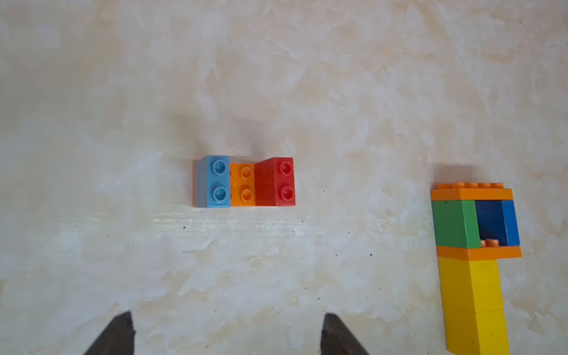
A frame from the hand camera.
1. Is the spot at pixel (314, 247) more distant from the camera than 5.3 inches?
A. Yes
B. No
A.
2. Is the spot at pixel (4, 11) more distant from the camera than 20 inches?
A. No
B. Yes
A.
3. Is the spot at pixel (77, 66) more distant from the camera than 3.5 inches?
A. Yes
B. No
A.
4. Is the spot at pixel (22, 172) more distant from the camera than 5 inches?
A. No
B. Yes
B.
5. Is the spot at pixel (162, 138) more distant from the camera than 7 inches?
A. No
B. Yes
B.
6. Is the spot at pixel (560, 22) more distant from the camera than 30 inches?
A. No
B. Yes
A.
